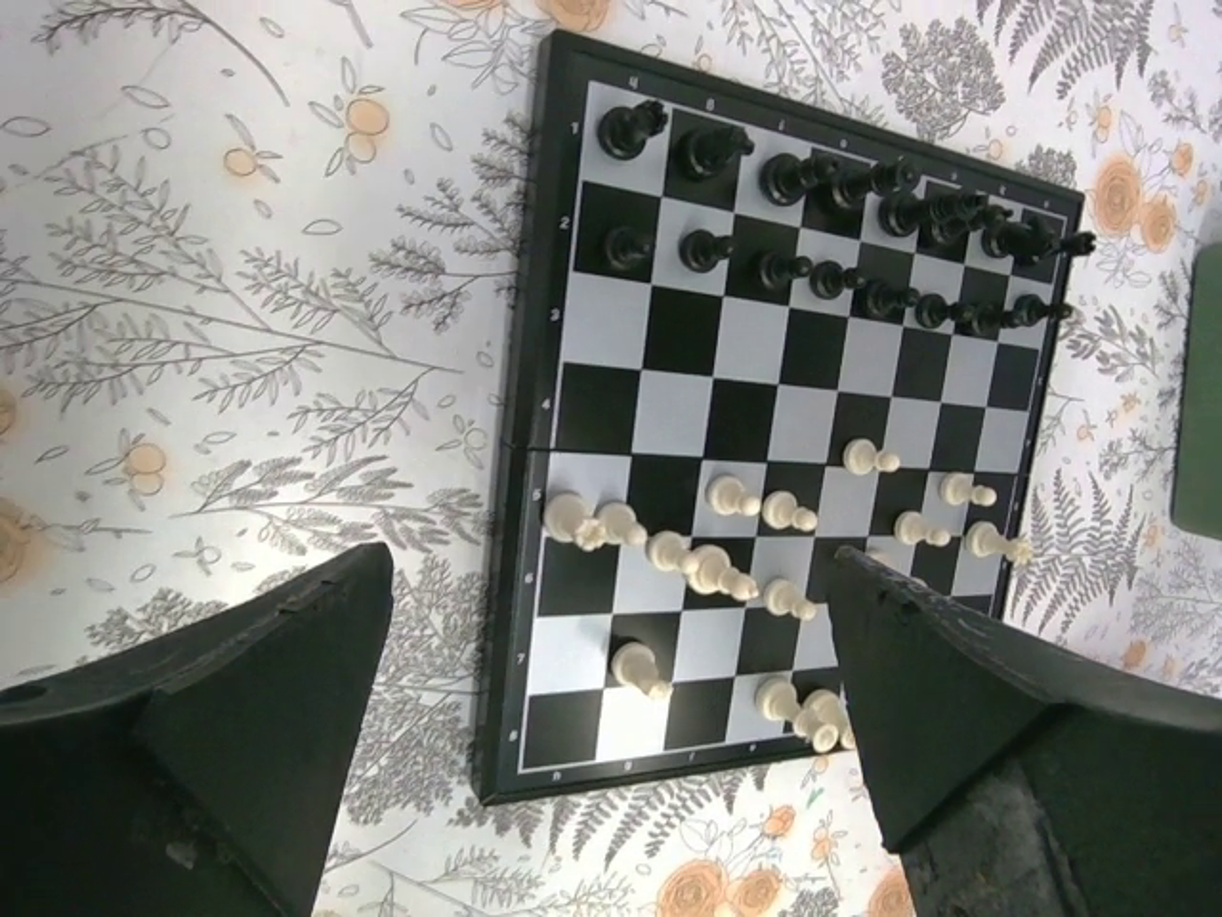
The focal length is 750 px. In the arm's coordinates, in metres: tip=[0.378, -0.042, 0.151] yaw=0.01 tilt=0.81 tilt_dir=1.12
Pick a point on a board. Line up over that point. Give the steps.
Board: pixel (663, 377)
Where the gripper would land: (448, 462)
Offset right in the image ≈ 0.079 m
Offset up in the image ≈ 0.031 m
Image right, in the arm's axes = (cos(yaw), sin(yaw)) = (cos(0.01), sin(0.01)) = (1.000, 0.010)
Image up, in the arm's axes = (-sin(yaw), cos(yaw)) = (-0.010, 1.000)
Move = offset right × image right + offset up × image up = 0.079 × (1.000, 0.010) + 0.031 × (-0.010, 1.000) = (0.079, 0.032) m
Target = tip + move = (0.378, -0.042) + (0.079, 0.032) = (0.457, -0.010) m
Distance to move = √(0.079² + 0.032²) = 0.085 m
Lined up to begin with (within 0.02 m)? 0.085 ≥ 0.02, so no
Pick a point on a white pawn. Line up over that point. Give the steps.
White pawn: pixel (728, 495)
Where the gripper would land: (448, 462)
Offset right in the image ≈ 0.109 m
Offset up in the image ≈ -0.017 m
Image right, in the arm's axes = (cos(yaw), sin(yaw)) = (cos(0.01), sin(0.01)) = (1.000, 0.010)
Image up, in the arm's axes = (-sin(yaw), cos(yaw)) = (-0.010, 1.000)
Move = offset right × image right + offset up × image up = 0.109 × (1.000, 0.010) + (-0.017) × (-0.010, 1.000) = (0.109, -0.016) m
Target = tip + move = (0.378, -0.042) + (0.109, -0.016) = (0.487, -0.058) m
Distance to move = √(0.109² + (-0.016)²) = 0.110 m
Lined up to begin with (within 0.02 m)? 0.110 ≥ 0.02, so no
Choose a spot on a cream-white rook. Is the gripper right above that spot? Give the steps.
Cream-white rook: pixel (986, 543)
Where the gripper would land: (448, 462)
Offset right in the image ≈ 0.260 m
Offset up in the image ≈ -0.052 m
Image right, in the arm's axes = (cos(yaw), sin(yaw)) = (cos(0.01), sin(0.01)) = (1.000, 0.010)
Image up, in the arm's axes = (-sin(yaw), cos(yaw)) = (-0.010, 1.000)
Move = offset right × image right + offset up × image up = 0.260 × (1.000, 0.010) + (-0.052) × (-0.010, 1.000) = (0.261, -0.049) m
Target = tip + move = (0.378, -0.042) + (0.261, -0.049) = (0.639, -0.091) m
Distance to move = √(0.261² + (-0.049)²) = 0.266 m
Lined up (within 0.02 m)? 0.266 ≥ 0.02, so no
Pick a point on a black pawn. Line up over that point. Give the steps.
Black pawn: pixel (701, 249)
Where the gripper would land: (448, 462)
Offset right in the image ≈ 0.090 m
Offset up in the image ≈ 0.078 m
Image right, in the arm's axes = (cos(yaw), sin(yaw)) = (cos(0.01), sin(0.01)) = (1.000, 0.010)
Image up, in the arm's axes = (-sin(yaw), cos(yaw)) = (-0.010, 1.000)
Move = offset right × image right + offset up × image up = 0.090 × (1.000, 0.010) + 0.078 × (-0.010, 1.000) = (0.089, 0.079) m
Target = tip + move = (0.378, -0.042) + (0.089, 0.079) = (0.467, 0.037) m
Distance to move = √(0.089² + 0.079²) = 0.119 m
Lined up to begin with (within 0.02 m)? 0.119 ≥ 0.02, so no
